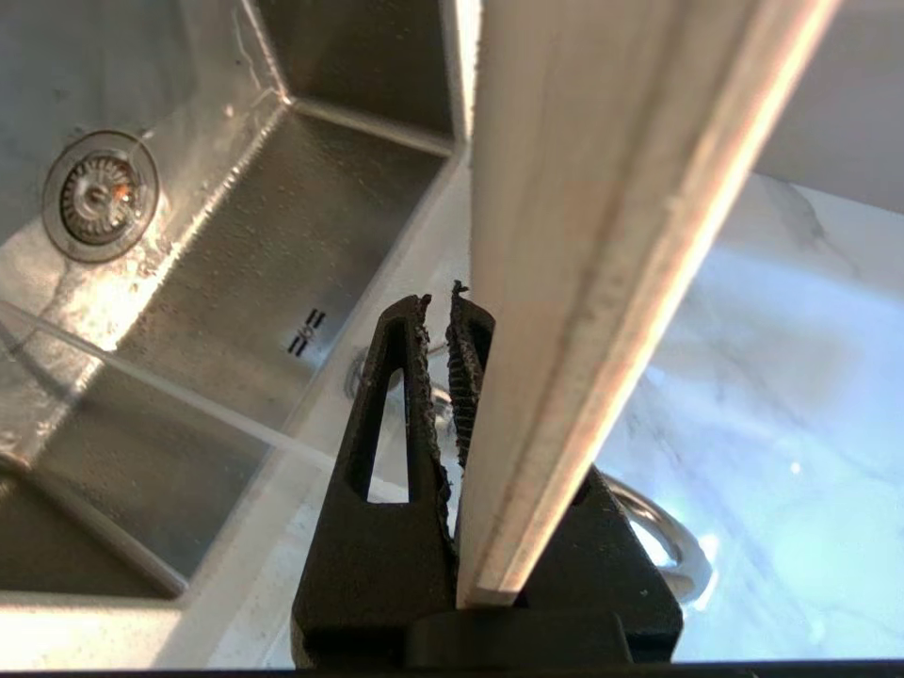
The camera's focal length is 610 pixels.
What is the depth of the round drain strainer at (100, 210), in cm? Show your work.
Actual size ≈ 10.7 cm
Edges: (100, 132), (100, 261)
Size in the image = 261 - 132 = 129 px
Distance from the camera = focal length * actual size / size in the image = 610 * 10.7 / 129 = 50.6 cm
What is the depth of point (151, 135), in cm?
51.4
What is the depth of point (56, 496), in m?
0.508
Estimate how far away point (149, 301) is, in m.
0.574
